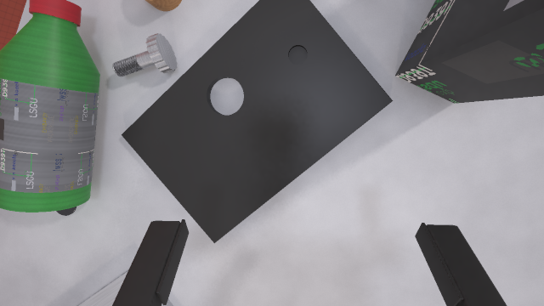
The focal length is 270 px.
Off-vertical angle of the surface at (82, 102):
7°
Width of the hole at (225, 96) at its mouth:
3 cm
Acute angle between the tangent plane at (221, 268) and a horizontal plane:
0°
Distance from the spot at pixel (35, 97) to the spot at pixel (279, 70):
17 cm
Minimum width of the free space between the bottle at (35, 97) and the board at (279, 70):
2 cm
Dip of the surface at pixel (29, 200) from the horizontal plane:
28°
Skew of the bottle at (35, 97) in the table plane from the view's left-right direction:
80°
